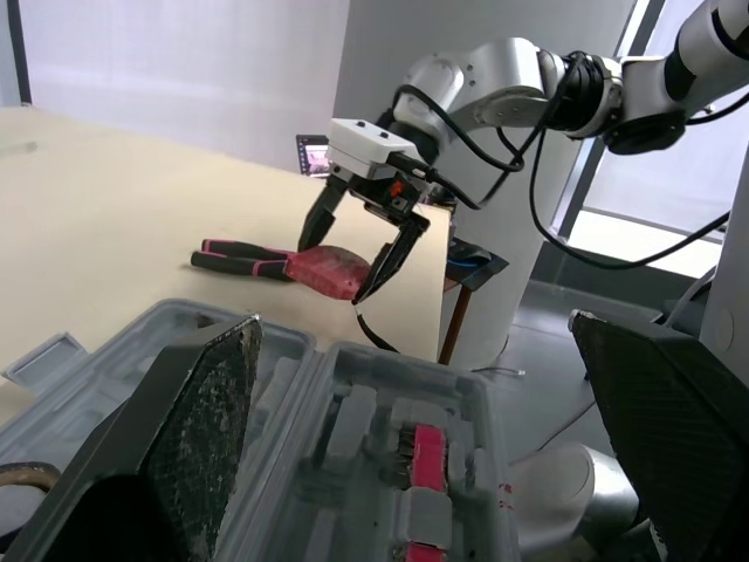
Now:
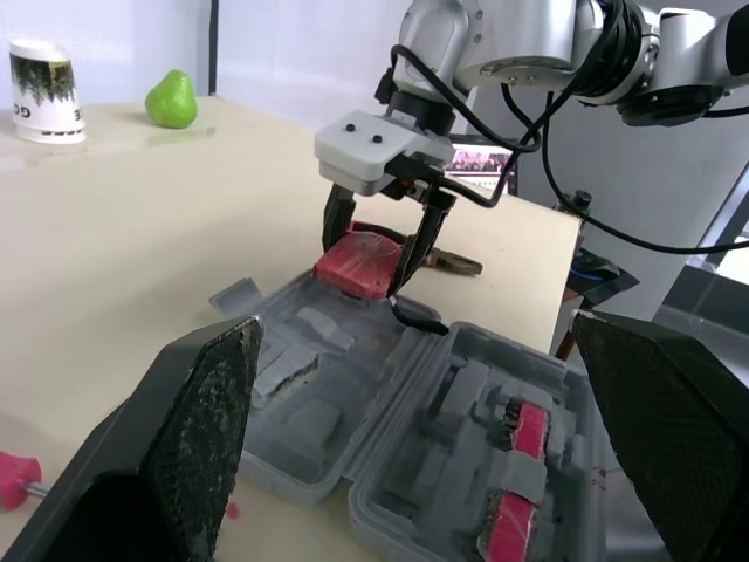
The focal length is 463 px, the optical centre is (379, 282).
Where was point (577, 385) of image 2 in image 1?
[469, 390]
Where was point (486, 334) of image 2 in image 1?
[368, 351]
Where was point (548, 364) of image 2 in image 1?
[437, 374]
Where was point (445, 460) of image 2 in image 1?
[337, 517]
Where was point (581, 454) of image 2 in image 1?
[484, 472]
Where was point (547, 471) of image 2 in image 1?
[451, 501]
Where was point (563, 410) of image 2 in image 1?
[459, 421]
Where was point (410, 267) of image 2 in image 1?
moved
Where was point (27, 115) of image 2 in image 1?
out of view
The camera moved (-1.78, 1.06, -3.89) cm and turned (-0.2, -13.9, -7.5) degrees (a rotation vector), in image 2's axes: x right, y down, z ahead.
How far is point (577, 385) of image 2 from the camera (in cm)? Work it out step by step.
Same point in image 1: (469, 390)
Lens distortion: small
Without the rotation = (469, 390) rotated by (0.2, 13.9, 7.5) degrees = (577, 416)
Shift in y = 416 - 385 = 31 px
Pixels from centre = 416 - 282 = 134 px
Depth = (focal length · move down - pixels from centre · move ahead) / shift = (463 · 1.06 - 134 · (-3.89)) / 31 = (490.78 - (-521.26)) / 31 = 1012.04 / 31 = 32.6 cm
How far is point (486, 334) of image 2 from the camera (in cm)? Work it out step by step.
Same point in image 1: (368, 351)
Lens distortion: small
Without the rotation = (368, 351) rotated by (0.2, 13.9, 7.5) degrees = (472, 356)
Shift in y = 356 - 334 = 22 px
Pixels from centre = 356 - 282 = 74 px
Depth = (focal length · move down - pixels from centre · move ahead) / shift = (463 · 1.06 - 74 · (-3.89)) / 22 = (490.78 - (-287.86)) / 22 = 778.64 / 22 = 35.4 cm
